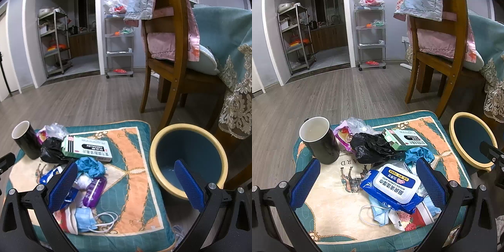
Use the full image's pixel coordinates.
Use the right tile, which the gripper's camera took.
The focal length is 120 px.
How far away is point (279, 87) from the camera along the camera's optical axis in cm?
126.3

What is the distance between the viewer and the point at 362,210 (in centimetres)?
22.5

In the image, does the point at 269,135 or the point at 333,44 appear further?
the point at 333,44

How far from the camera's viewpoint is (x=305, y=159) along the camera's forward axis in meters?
0.304

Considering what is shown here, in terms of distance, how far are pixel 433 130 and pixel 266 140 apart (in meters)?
1.081

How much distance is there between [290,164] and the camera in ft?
1.693

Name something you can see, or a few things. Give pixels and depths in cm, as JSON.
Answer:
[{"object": "patterned cushion", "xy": [443, 136], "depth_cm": 37.0}, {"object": "mug", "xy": [319, 140], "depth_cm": 23.1}]

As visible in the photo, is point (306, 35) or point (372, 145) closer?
point (372, 145)

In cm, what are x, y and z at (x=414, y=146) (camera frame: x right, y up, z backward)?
(9.2, -5.1, -28.8)

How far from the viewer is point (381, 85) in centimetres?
108.7

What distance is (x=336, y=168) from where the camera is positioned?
298 millimetres

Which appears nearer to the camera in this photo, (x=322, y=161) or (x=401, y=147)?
(x=401, y=147)

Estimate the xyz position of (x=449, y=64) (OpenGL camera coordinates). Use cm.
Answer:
(34.5, 28.9, -43.4)

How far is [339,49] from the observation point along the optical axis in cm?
250.4

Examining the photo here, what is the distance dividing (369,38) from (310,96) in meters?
1.016

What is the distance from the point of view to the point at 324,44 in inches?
94.69

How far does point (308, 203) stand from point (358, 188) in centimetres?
14.0

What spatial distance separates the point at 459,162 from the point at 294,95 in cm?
144.1
